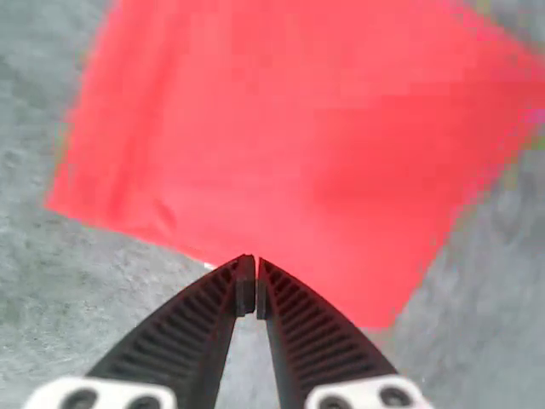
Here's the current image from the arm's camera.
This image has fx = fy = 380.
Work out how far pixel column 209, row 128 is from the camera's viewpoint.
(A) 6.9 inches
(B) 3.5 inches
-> A
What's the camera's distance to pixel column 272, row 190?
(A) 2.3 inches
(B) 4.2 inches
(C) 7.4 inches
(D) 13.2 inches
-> C
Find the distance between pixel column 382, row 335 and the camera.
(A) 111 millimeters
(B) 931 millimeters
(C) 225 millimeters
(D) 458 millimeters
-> C
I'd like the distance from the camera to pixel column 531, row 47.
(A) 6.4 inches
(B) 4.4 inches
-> A
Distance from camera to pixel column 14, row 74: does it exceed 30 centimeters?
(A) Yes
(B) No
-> B
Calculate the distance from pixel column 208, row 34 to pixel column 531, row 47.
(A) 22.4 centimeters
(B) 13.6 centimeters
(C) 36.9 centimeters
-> B
